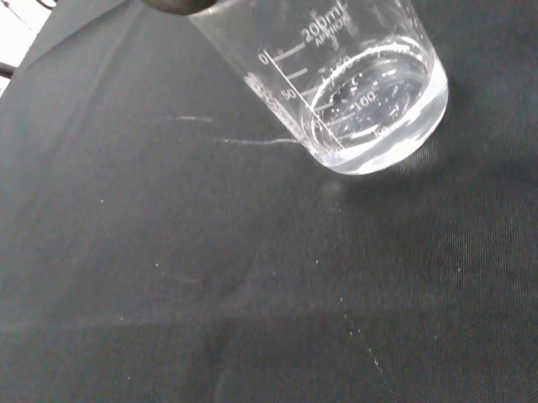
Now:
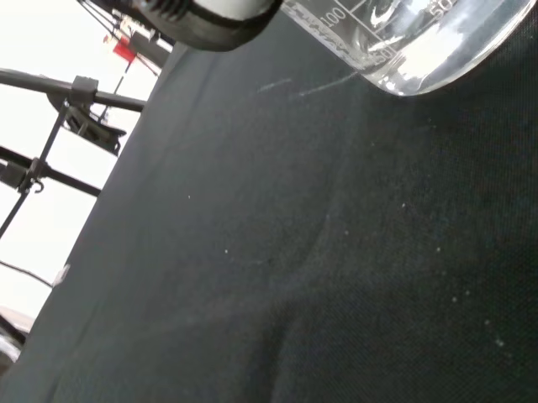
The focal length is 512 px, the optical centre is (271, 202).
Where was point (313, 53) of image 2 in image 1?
[235, 105]
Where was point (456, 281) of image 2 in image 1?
[353, 321]
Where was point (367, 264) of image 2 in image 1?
[291, 299]
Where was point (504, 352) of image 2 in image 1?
[380, 367]
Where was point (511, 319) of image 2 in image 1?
[384, 348]
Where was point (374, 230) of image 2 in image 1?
[296, 275]
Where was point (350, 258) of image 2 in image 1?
[278, 292]
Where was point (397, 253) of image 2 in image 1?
[313, 295]
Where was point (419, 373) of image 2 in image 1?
[329, 375]
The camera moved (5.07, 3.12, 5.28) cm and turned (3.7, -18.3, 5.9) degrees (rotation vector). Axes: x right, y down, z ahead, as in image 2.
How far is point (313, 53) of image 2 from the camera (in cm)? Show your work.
Same point in image 1: (235, 105)
Lens distortion: small
Corrected for the turn = (235, 105) rotated by (-3.7, 18.3, -5.9) degrees = (392, 133)
Shift in y = 133 - 53 = 80 px
Pixels from centre = 133 - 202 = -69 px
Depth = (focal length * move down - pixels from centre * move ahead) / shift = (512 * 3.12 - (-69) * 5.28) / 80 = (1597.44 - (-364.32)) / 80 = 1961.76 / 80 = 24.5 cm
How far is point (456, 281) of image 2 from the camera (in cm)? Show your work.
Same point in image 1: (353, 321)
Lens distortion: small
Corrected for the turn = (353, 321) rotated by (-3.7, 18.3, -5.9) degrees = (556, 353)
Shift in x = 556 - 456 = 100 px
Pixels from centre = 556 - 271 = 285 px
Depth = (focal length * move right - pixels from centre * move ahead) / shift = (512 * 5.07 - 285 * 5.28) / 100 = (2595.84 - 1504.8) / 100 = 1091.04 / 100 = 10.9 cm
